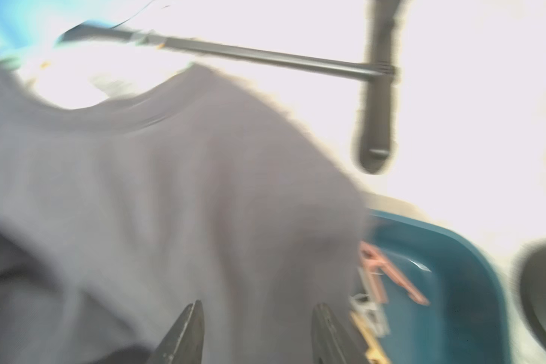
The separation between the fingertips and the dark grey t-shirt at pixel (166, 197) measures 0.10 m.
